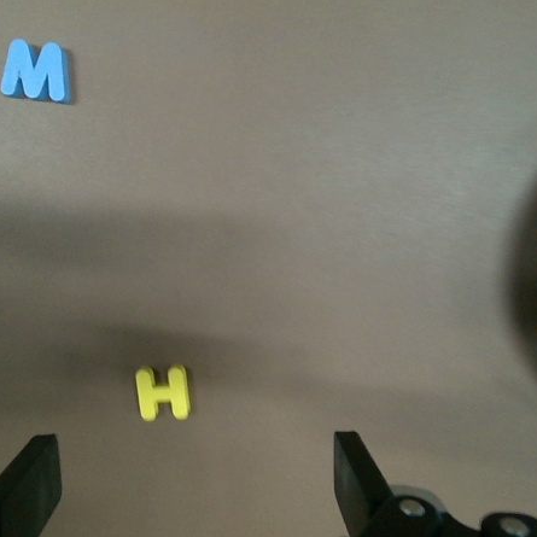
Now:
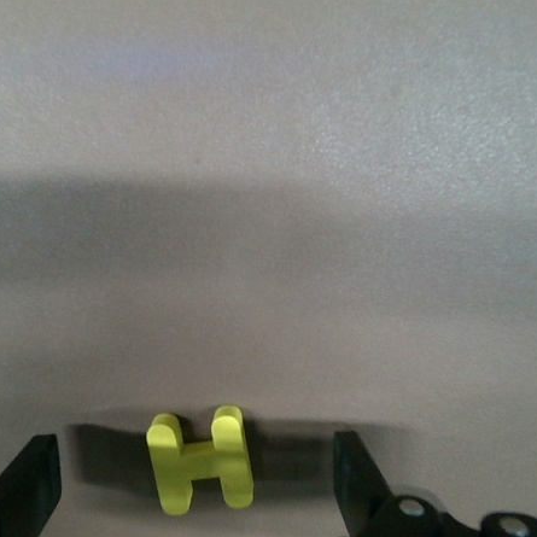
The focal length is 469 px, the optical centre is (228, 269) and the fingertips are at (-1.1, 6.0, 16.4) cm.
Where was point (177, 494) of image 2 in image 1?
[150, 407]
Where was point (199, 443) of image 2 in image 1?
[163, 383]
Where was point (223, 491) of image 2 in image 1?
[173, 409]
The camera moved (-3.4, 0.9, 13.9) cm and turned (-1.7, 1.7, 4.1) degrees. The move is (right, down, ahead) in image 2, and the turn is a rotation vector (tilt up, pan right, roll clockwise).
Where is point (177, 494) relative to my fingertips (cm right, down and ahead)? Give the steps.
Same point in image 1: (150, 407)
Lens distortion: small
Corrected for the turn = (150, 407) rotated by (1.7, -1.7, -4.1) degrees = (146, 398)
Parallax in y = 398 - 494 = -96 px
Pixels from centre = 398 - 269 = 129 px
Depth = (focal length × move down - pixels from centre × move ahead) / parallax = (469 × 0.9 - 129 × 13.9) / (-96) = (422.1 - 1793.1) / (-96) = -1371 / (-96) = 14.3 cm
Right of the camera = (x - centre x) × depth / focal length = (177 - 228) × 14.3 / 469 = -1.6 cm
Down from the camera = (y - centre y) × depth / focal length = (494 - 269) × 14.3 / 469 = 6.9 cm
From the fingertips = (right, down, depth) - fingertips = (-1.6, 6.9, 14.3) - (-1.1, 6.0, 16.4) = (-0.5, 0.9, -2.1) cm
Between the fingers? yes
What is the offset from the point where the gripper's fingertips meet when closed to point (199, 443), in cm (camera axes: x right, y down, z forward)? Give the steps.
Same point in image 1: (163, 383)
Lens distortion: small
Corrected for the turn = (163, 383) rotated by (1.7, -1.7, -4.1) degrees = (157, 374)
Parallax in y = 374 - 443 = -69 px
Pixels from centre = 374 - 269 = 105 px
Depth = (focal length × move down - pixels from centre × move ahead) / parallax = (469 × 0.9 - 105 × 13.9) / (-69) = (422.1 - 1459.5) / (-69) = -1037.4 / (-69) = 15.0 cm
Right of the camera = (x - centre x) × depth / focal length = (199 - 228) × 15.0 / 469 = -0.9 cm
Down from the camera = (y - centre y) × depth / focal length = (443 - 269) × 15.0 / 469 = 5.6 cm
From the fingertips = (right, down, depth) - fingertips = (-0.9, 5.6, 15.0) - (-1.1, 6.0, 16.4) = (0.2, -0.4, -1.4) cm
Between the fingers? yes
